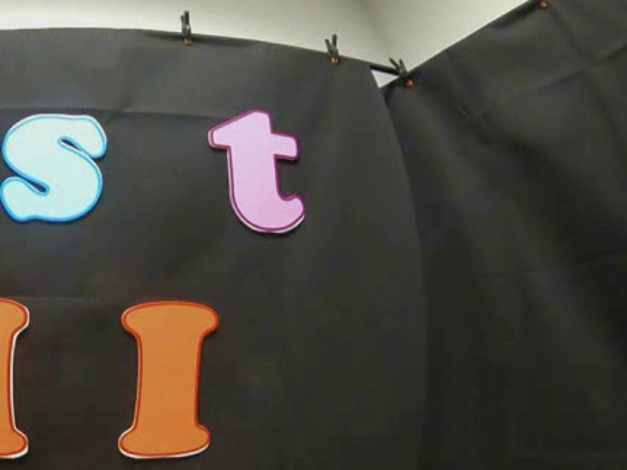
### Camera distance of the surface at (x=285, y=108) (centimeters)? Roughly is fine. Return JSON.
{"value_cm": 93}

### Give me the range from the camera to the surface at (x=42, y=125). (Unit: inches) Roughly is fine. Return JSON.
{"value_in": 27}

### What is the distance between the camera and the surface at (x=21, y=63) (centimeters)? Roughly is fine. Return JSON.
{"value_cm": 70}

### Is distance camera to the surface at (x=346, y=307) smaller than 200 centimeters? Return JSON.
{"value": true}

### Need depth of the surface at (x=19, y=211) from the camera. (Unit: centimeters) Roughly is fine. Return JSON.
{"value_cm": 63}

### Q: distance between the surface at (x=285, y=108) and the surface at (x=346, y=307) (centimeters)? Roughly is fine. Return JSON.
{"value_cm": 45}

